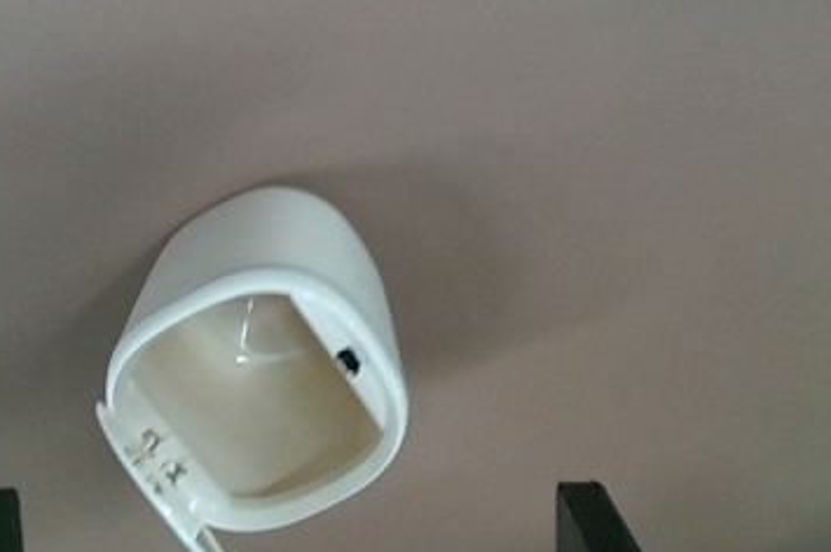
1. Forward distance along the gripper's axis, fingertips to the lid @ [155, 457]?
258 millimeters
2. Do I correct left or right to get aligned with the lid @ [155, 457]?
Left
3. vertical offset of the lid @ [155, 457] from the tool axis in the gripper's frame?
Down 119 millimeters
